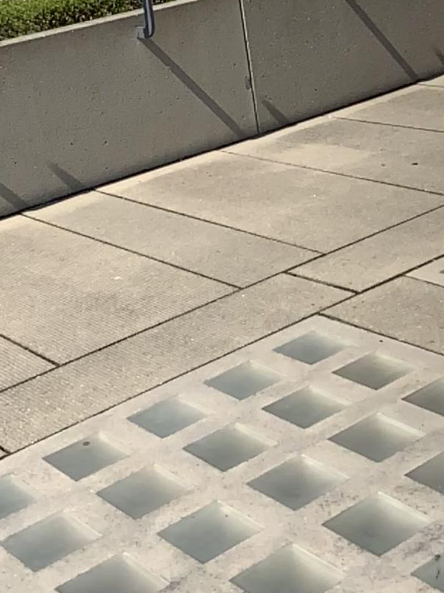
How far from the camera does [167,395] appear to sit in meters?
3.42

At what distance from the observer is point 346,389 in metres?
3.29

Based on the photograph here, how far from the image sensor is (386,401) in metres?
3.20

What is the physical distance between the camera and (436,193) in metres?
4.78

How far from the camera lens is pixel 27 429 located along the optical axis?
11.0 feet

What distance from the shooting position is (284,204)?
195 inches

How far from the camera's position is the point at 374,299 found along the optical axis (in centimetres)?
386

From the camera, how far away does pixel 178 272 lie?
14.4 ft
